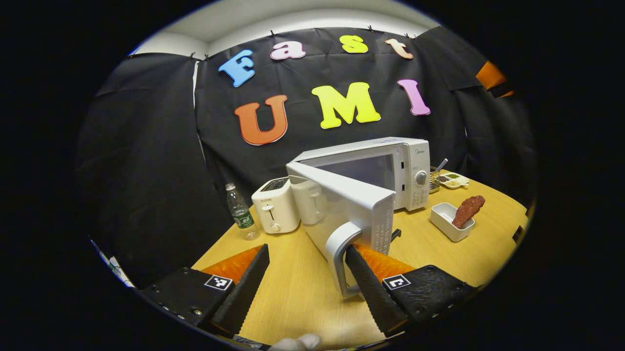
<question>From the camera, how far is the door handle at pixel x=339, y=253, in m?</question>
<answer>0.124</answer>
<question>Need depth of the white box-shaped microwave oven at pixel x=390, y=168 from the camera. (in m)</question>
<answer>0.416</answer>
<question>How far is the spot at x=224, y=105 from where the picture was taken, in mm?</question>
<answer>730</answer>
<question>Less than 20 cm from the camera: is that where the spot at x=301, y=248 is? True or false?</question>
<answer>false</answer>
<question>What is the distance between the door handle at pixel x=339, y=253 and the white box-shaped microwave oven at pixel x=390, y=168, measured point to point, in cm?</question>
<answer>37.4</answer>
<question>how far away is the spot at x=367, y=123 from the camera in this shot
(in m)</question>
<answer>0.776</answer>
